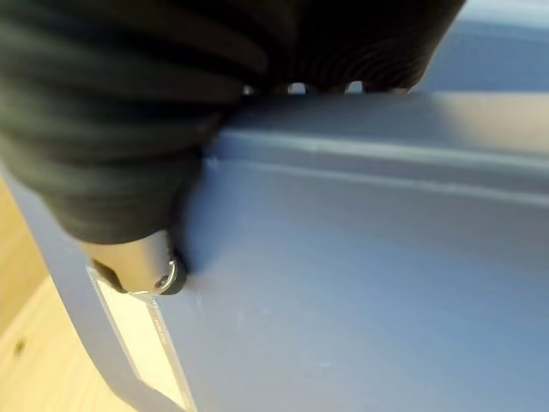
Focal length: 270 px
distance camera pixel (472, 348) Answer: About 6.7cm.
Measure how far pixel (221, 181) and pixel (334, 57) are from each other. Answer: About 4.2cm.
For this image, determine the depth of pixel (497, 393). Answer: About 6.8cm.
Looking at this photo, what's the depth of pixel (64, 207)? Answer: About 7.0cm.
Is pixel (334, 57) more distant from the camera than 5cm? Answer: Yes.
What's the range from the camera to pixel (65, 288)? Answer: About 15.4cm.
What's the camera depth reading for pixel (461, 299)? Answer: About 6.1cm.
